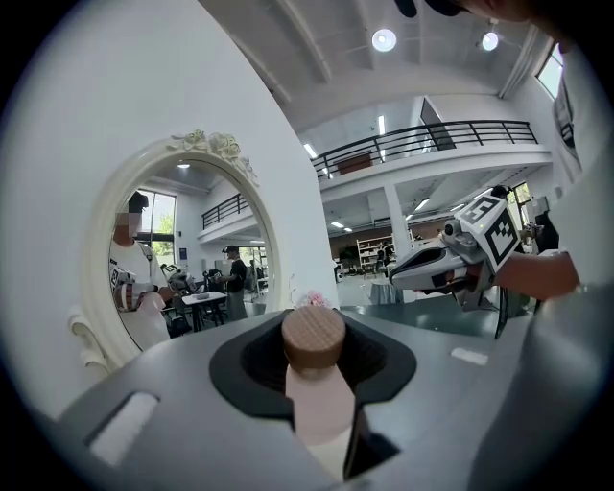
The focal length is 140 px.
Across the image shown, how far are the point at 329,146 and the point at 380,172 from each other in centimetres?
259.4

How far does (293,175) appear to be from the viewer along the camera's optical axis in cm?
75.4

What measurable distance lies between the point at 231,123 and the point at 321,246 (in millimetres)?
856

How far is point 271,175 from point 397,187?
307.5cm

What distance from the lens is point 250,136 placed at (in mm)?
442

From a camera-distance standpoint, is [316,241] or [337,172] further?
[337,172]

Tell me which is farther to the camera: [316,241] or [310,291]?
[316,241]

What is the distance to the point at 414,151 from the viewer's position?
2510 millimetres

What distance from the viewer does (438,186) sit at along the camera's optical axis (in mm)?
2663

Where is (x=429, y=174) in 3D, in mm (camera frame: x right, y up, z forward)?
(2301, 1336, 2157)

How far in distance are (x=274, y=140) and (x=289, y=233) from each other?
0.48 meters

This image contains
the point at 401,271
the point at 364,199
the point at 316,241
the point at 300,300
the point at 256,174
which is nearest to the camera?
the point at 401,271

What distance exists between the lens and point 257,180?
0.45m

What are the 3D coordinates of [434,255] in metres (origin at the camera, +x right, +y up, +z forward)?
(0.194, -0.019, 0.185)

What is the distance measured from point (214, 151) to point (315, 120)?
4.29 metres

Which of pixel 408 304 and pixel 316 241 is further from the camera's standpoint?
pixel 408 304

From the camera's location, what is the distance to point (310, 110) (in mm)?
2952

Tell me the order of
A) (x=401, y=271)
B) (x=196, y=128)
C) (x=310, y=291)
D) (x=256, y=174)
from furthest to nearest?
(x=310, y=291)
(x=256, y=174)
(x=196, y=128)
(x=401, y=271)

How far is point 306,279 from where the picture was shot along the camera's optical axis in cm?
68.9

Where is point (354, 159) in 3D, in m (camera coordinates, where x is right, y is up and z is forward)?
(0.993, 1.851, 2.864)

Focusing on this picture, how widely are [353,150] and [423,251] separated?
11.980 ft

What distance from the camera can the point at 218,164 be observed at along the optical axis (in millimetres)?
337

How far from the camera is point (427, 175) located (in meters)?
2.19
